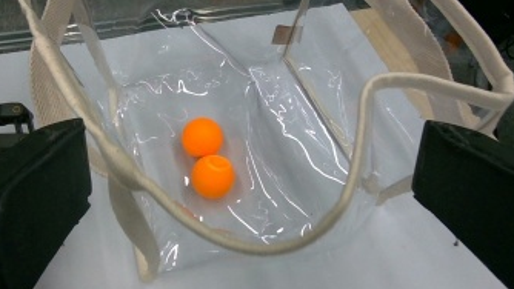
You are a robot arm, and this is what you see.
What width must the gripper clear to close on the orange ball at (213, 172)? About 0.039 metres
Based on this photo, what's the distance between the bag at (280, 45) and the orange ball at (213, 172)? About 0.186 metres
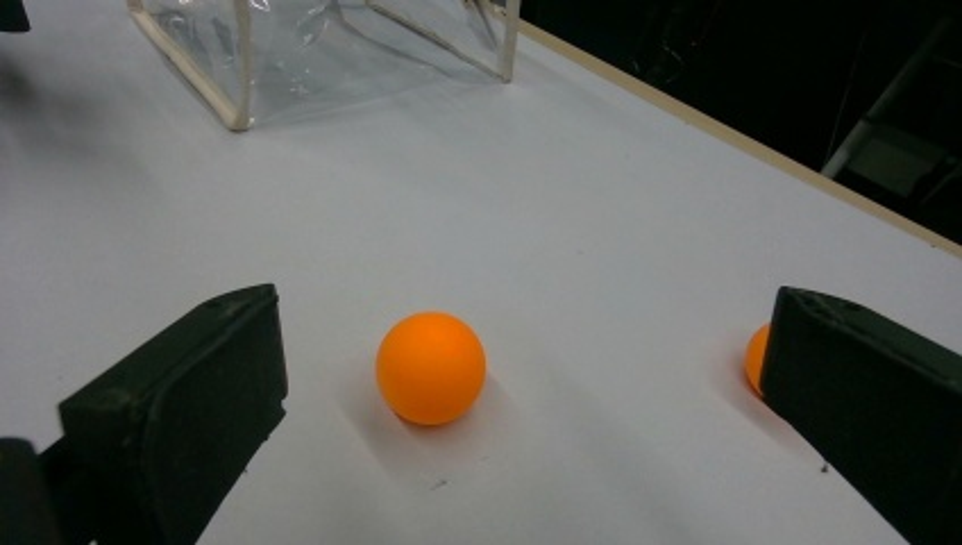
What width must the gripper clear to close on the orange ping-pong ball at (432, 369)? About 0.037 metres
